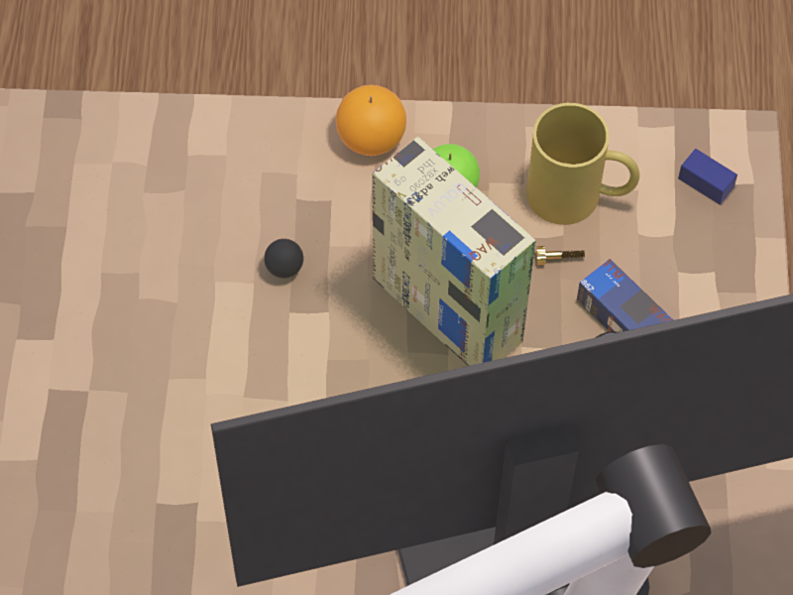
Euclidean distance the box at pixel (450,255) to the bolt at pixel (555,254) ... 0.7 ft
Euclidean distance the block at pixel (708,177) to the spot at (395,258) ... 1.1 ft
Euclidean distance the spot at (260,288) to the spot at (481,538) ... 1.1 ft
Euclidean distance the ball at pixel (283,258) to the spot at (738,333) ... 1.9 ft
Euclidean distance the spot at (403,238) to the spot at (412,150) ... 0.3 ft
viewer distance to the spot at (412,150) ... 6.7 ft
